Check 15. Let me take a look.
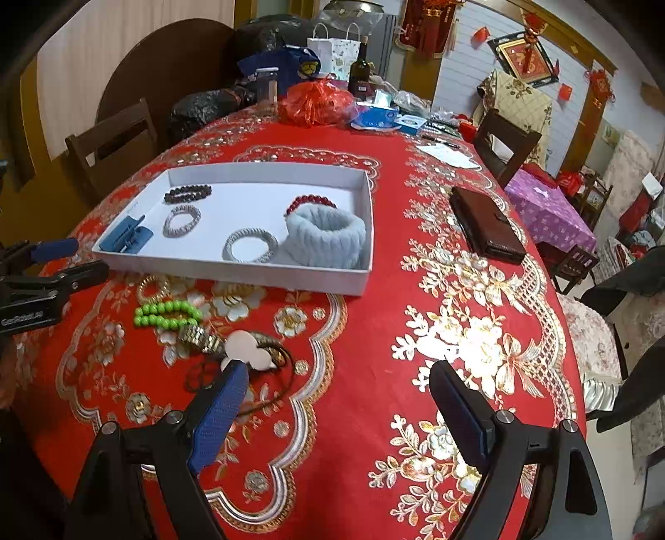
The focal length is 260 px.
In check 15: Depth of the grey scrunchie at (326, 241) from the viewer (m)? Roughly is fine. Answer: 0.21 m
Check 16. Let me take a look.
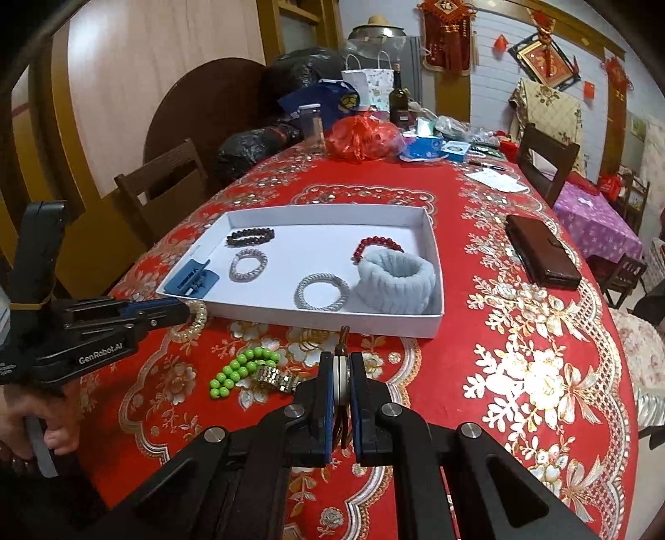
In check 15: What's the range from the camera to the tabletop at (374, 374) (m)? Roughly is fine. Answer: 0.19 m
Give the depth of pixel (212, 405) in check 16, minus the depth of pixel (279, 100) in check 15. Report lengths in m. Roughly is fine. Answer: -0.41 m
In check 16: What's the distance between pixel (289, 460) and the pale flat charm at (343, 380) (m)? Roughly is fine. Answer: 0.05 m
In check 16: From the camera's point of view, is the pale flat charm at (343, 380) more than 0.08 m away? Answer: yes
